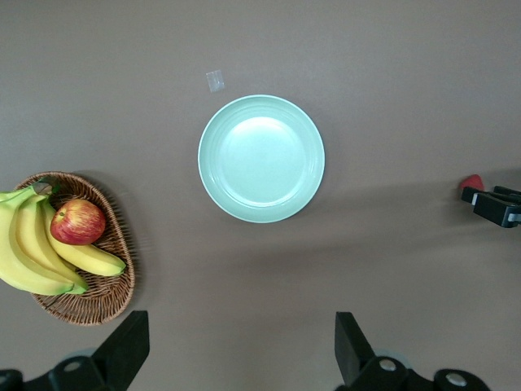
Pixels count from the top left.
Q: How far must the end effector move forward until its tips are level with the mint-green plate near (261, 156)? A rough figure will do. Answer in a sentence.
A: To be level with the mint-green plate near (261, 156), the gripper must still advance 14 inches.
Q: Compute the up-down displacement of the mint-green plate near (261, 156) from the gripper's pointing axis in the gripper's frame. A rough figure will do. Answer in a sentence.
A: To line the gripper up with the mint-green plate near (261, 156) in its own frame, it must move 4 inches up.
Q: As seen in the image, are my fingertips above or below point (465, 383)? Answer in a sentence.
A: The fingertips appear above point (465, 383) in the image.
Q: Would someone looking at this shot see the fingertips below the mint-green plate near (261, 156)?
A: Yes.
